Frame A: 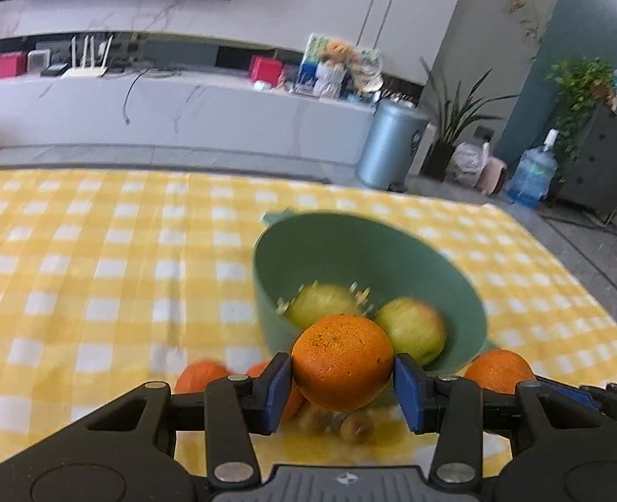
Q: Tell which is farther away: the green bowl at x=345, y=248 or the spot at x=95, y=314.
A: green bowl at x=345, y=248
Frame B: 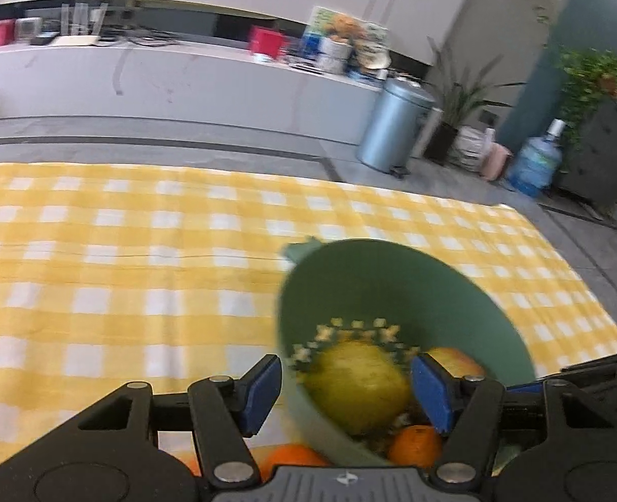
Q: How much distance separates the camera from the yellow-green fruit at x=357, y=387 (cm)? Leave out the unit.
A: 21.8
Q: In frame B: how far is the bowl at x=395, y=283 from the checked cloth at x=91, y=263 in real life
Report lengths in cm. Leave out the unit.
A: 26.6
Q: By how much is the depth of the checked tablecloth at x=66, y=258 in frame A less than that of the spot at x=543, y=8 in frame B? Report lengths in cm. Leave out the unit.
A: 137.3
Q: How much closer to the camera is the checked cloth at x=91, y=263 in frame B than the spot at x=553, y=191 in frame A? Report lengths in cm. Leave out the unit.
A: 217.9
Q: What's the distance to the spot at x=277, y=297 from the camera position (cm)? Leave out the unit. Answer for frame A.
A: 32.3
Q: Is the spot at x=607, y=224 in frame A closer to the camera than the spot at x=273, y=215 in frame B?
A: no
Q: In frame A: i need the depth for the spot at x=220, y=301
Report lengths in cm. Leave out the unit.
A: 33.6
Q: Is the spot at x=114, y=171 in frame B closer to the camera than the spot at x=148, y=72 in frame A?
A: yes
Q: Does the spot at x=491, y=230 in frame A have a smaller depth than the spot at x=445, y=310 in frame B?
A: no
